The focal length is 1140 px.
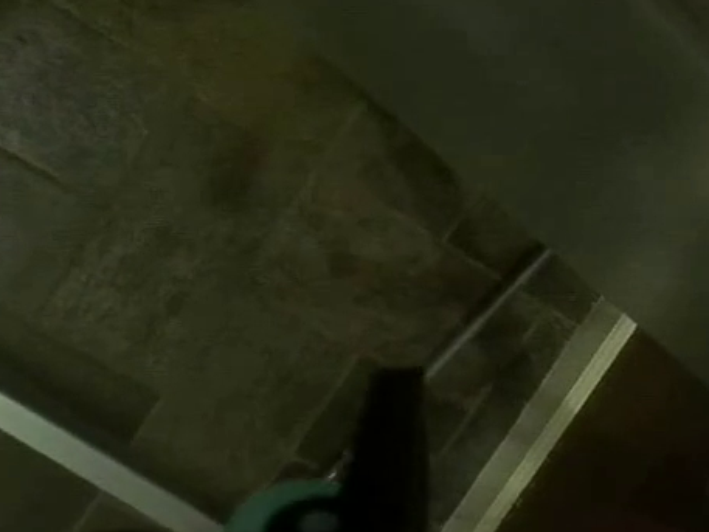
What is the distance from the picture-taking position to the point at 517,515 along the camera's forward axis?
126.9 centimetres

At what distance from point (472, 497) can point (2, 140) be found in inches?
25.76

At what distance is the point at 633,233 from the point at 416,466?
1.090ft

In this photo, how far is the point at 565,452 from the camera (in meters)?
1.247

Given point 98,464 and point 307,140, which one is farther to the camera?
point 307,140

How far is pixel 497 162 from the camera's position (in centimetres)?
43.7

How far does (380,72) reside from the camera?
0.424 meters

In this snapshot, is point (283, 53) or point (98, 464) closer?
point (98, 464)

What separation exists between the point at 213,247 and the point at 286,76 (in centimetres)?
20.5

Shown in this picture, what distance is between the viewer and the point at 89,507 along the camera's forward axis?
137.7cm

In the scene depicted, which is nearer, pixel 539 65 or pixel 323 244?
pixel 539 65

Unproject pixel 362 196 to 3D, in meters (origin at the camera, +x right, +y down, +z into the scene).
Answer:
(0.011, -0.075, 1.236)

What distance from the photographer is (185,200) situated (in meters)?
1.236

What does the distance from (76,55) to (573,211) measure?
0.830 meters

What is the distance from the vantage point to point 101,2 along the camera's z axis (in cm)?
115.1

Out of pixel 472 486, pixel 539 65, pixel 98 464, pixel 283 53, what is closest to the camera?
pixel 539 65

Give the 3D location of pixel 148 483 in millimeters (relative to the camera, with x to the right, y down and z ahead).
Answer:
(-85, 92, 496)

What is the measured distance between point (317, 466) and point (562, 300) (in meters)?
0.350

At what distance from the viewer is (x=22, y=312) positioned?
4.195 ft

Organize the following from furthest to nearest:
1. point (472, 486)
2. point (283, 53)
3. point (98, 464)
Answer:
point (472, 486) > point (283, 53) > point (98, 464)

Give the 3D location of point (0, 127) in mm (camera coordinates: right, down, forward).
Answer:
(-346, -137, 1199)

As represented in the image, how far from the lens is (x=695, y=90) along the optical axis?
0.423m

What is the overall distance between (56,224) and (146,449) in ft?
0.932
